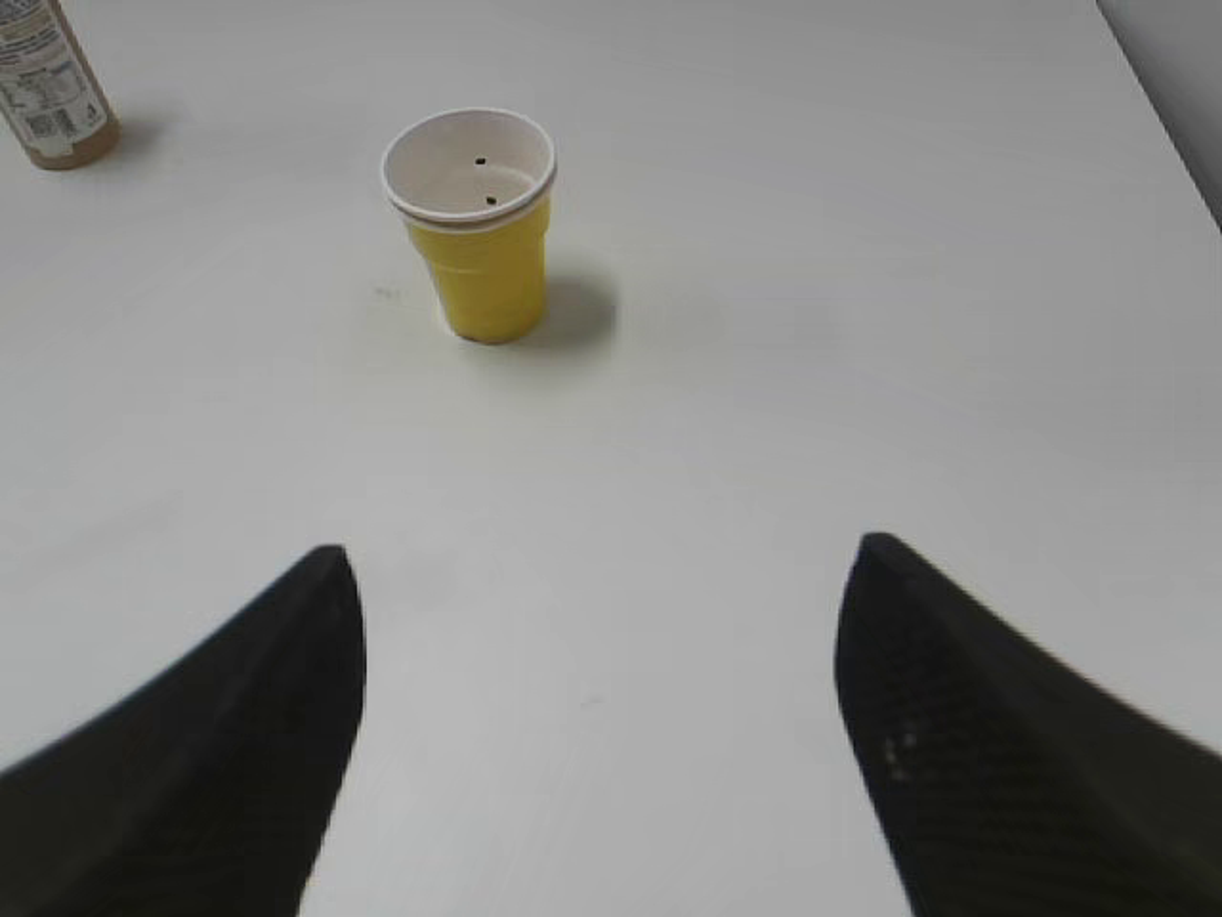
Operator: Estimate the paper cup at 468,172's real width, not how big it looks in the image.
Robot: 5.7 centimetres or so.
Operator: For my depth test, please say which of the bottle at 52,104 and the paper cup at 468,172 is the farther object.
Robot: The bottle.
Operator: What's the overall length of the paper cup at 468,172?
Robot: Roughly 9.7 centimetres.
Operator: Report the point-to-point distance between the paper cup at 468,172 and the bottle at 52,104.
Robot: Close to 24.1 centimetres.
